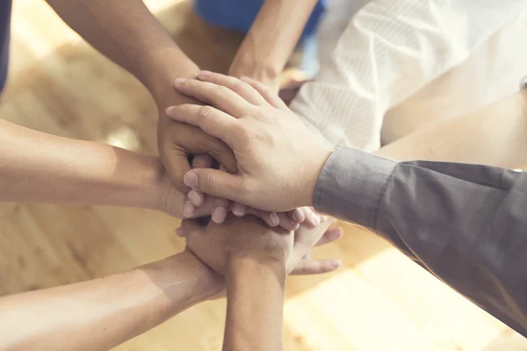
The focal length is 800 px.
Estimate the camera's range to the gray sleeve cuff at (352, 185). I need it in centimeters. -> Approx. 91.3 centimeters.
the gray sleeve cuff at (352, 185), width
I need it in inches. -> Approx. 3.0 inches.
